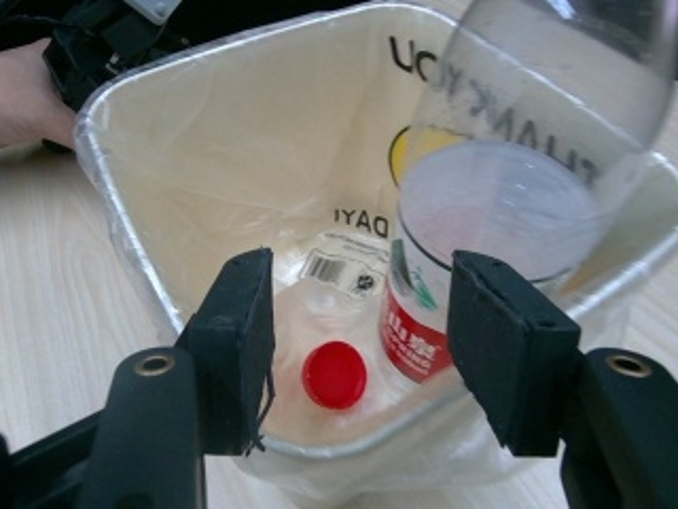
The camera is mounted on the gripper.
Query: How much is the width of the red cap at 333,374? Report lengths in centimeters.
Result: About 3.0 cm.
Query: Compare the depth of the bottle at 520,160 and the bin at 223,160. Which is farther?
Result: The bin.
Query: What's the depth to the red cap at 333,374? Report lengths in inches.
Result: About 9.0 in.
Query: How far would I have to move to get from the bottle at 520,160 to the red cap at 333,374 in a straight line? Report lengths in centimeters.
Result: About 14.7 cm.
